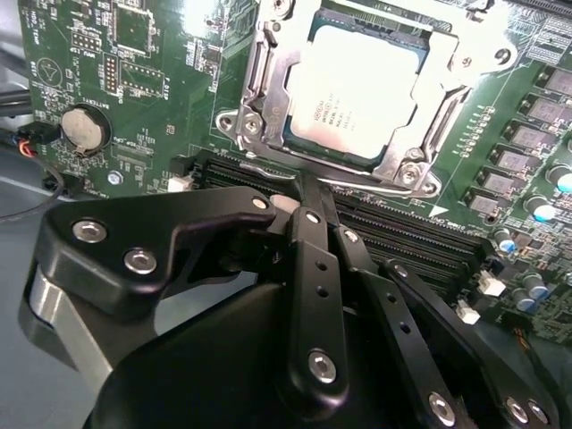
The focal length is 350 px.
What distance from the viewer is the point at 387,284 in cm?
10.0

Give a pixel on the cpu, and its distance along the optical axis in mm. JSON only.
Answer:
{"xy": [353, 94], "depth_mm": 136}

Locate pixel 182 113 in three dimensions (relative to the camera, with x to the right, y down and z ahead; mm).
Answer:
(-46, -45, 161)

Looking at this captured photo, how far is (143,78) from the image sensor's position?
15.6 cm

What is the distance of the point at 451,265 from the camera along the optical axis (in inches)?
6.84

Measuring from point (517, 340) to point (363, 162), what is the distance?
13.0 cm

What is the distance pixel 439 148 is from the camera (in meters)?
0.144

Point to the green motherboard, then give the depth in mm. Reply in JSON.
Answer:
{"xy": [162, 54], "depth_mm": 149}

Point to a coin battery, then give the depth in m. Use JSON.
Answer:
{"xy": [83, 130], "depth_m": 0.167}

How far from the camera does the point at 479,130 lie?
5.59 inches

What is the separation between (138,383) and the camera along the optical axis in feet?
0.176

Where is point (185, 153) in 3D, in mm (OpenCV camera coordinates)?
(-48, -29, 171)

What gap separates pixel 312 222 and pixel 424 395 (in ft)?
0.200

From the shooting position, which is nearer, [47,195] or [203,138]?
[203,138]

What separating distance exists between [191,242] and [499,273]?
134mm

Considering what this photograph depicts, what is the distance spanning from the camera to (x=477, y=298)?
0.165m

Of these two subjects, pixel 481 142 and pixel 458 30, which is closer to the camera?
pixel 458 30

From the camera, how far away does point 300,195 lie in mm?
137

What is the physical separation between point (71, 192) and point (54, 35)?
0.075 m

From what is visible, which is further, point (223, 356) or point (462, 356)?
point (462, 356)
